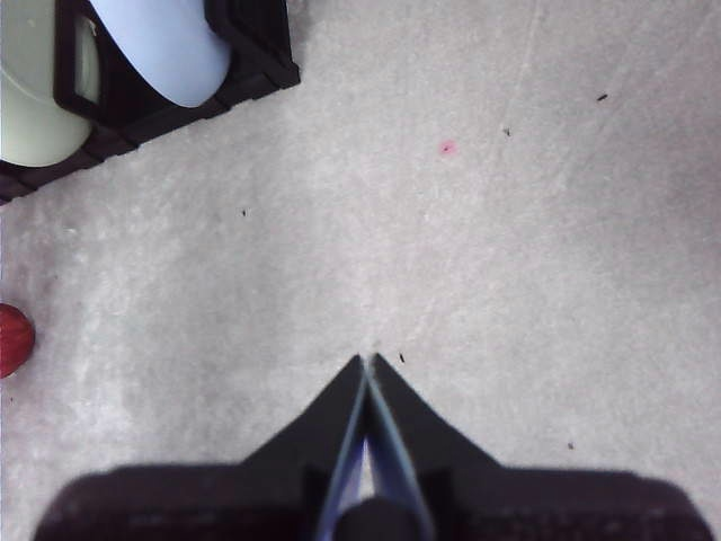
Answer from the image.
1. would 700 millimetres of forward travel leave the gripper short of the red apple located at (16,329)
No
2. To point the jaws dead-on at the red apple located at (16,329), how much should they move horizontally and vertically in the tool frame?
310 millimetres to the left, 140 millimetres down
